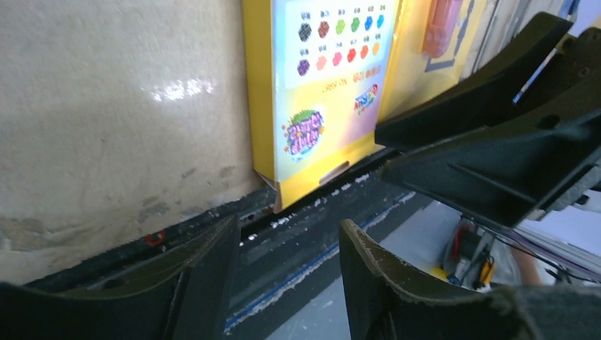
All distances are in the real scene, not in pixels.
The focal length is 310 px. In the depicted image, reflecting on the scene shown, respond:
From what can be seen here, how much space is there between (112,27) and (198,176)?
65 mm

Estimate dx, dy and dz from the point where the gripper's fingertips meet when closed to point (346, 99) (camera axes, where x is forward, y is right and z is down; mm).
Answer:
(15, 30, -63)

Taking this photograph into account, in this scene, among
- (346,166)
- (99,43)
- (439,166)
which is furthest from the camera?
(346,166)

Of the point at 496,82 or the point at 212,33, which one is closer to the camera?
the point at 212,33

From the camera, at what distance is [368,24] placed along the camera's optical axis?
0.150 meters

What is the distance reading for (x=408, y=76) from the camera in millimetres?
213

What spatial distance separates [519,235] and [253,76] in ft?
2.690

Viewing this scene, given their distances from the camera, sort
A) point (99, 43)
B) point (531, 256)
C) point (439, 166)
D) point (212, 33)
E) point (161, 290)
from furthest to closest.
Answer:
point (531, 256) → point (439, 166) → point (212, 33) → point (99, 43) → point (161, 290)

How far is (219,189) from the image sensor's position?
0.483ft

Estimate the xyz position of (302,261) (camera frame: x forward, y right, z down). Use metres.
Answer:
(0.238, -0.001, 0.070)

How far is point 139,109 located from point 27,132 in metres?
0.030

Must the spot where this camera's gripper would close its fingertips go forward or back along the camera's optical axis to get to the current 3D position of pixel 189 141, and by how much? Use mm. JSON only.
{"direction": "back", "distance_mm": 25}

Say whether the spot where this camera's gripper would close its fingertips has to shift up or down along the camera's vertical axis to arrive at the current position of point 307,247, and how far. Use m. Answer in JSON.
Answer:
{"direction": "down", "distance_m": 0.034}

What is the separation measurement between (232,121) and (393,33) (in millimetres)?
106

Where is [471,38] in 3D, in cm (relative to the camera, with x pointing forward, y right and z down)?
(29.0, 16.0, -12.7)

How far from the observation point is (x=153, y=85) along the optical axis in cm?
10.4

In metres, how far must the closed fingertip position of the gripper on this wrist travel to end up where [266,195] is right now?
0.035

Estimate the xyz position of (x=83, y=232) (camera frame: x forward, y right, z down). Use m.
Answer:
(0.108, -0.079, 0.022)

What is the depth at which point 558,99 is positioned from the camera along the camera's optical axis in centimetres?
14.3

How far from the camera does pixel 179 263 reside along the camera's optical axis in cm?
8.6

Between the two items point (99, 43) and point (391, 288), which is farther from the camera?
point (99, 43)

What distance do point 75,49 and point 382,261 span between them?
4.17 inches

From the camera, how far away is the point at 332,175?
188 millimetres

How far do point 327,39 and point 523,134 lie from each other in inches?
4.11

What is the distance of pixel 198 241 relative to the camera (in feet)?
0.345

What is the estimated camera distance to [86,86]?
90 millimetres

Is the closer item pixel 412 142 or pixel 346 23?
pixel 346 23
